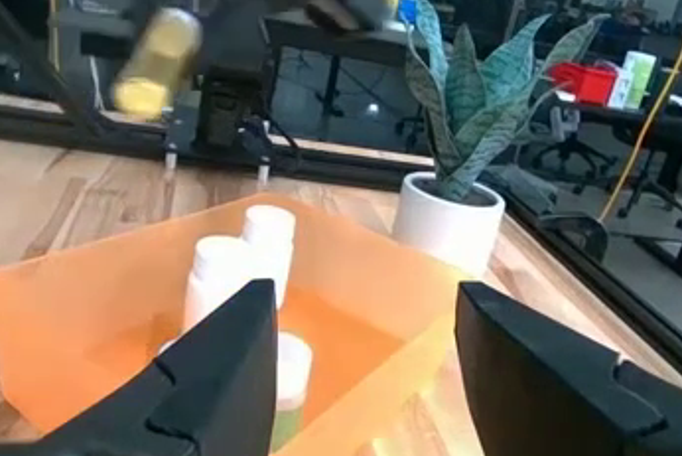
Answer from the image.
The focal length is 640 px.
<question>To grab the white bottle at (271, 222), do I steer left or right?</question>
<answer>left</answer>
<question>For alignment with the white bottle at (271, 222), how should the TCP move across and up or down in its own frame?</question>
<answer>left by 3.7cm, then down by 9.8cm</answer>
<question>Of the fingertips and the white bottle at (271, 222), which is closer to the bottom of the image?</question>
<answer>the fingertips</answer>
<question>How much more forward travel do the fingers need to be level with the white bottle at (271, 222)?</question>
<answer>approximately 26.5cm</answer>
